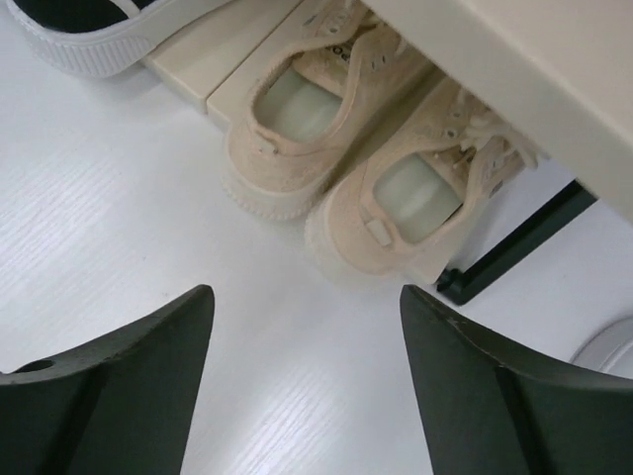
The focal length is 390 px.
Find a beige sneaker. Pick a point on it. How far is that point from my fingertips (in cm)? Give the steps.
Where the fingertips would meet: pixel (306, 293), depth ≈ 14.9 cm
Beige sneaker: pixel (321, 93), depth ≈ 26.9 cm
Ahead = object depth − fingertip depth = 26.9 − 14.9 = 12.0 cm
Right of the fingertips ≈ 0.8 cm
Down from the fingertips ≈ -12.3 cm
Total distance = √(ahead² + right² + down²) = √(12.0² + 0.8² + (-12.3)²) = 17.2 cm
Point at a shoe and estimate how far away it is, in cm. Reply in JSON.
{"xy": [93, 39], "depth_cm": 24.7}
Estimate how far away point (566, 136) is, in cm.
11.1
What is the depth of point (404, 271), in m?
0.310
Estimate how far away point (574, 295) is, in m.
0.350
